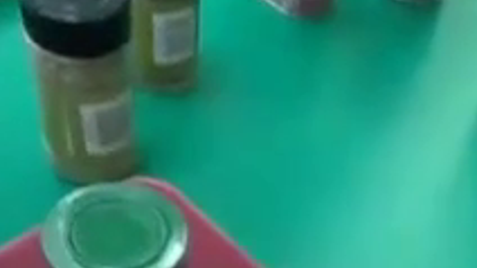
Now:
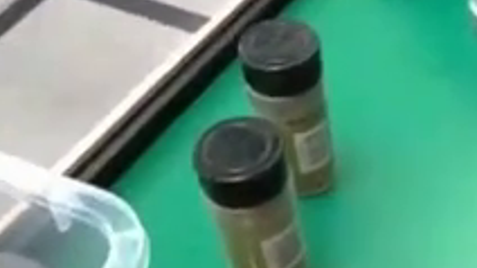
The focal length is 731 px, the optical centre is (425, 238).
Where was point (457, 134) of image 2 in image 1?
[336, 74]
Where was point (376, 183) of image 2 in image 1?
[237, 99]
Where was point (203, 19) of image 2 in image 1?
out of view
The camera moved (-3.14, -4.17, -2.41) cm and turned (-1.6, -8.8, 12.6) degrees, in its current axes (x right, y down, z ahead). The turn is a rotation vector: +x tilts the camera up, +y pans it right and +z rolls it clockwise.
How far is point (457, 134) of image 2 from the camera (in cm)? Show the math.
Same point in image 1: (336, 74)
Lens distortion: small
Corrected for the turn = (336, 74) rotated by (1.6, 8.8, -12.6) degrees = (412, 65)
Parallax in y = 65 − 134 = -69 px
Pixels from centre = 65 − 238 = -173 px
Depth = (focal length × move down − pixels from centre × move ahead) ÷ parallax = (731 × (-4.17) − (-173) × (-2.41)) ÷ (-69) = (-3048.27 − 416.93) ÷ (-69) = -3465.2 ÷ (-69) = 50.2 cm
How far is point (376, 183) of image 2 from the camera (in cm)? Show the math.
Same point in image 1: (237, 99)
Lens distortion: small
Corrected for the turn = (237, 99) rotated by (1.6, 8.8, -12.6) degrees = (324, 114)
Parallax in y = 114 − 183 = -69 px
Pixels from centre = 114 − 238 = -124 px
Depth = (focal length × move down − pixels from centre × move ahead) ÷ parallax = (731 × (-4.17) − (-124) × (-2.41)) ÷ (-69) = (-3048.27 − 298.84) ÷ (-69) = -3347.11 ÷ (-69) = 48.5 cm
